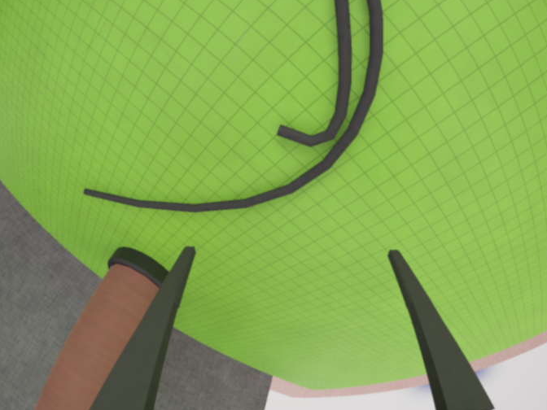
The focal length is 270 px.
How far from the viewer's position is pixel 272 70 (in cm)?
11.8

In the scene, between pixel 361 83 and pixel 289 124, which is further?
pixel 289 124

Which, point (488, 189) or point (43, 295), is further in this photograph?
point (43, 295)

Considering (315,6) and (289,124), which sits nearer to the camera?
(315,6)

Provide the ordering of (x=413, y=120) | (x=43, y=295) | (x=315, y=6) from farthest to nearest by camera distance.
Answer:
(x=43, y=295)
(x=413, y=120)
(x=315, y=6)

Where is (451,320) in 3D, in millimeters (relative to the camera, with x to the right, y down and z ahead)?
(190, 125, 222)

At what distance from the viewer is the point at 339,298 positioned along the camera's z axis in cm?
22.6

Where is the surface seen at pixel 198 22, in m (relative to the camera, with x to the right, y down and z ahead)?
(-0.038, -0.091, 0.108)

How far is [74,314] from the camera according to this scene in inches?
15.74

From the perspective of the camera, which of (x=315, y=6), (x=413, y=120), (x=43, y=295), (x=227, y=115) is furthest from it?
(x=43, y=295)

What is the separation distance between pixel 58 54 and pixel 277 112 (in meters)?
0.173

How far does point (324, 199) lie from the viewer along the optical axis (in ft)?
0.528

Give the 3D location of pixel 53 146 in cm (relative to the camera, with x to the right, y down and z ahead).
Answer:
(-20.9, -5.5, 18.7)

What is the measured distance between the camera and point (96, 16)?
0.356 feet

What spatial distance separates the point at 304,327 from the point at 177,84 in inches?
10.57

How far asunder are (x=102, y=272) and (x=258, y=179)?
322 millimetres

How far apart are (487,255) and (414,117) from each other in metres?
0.133

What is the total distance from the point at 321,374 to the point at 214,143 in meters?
0.434

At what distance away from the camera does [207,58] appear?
12.0 cm

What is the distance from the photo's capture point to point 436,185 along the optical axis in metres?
0.135

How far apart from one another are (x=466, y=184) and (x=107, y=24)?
237 mm

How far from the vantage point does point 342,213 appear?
0.165 metres

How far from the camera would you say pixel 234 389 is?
1.793ft
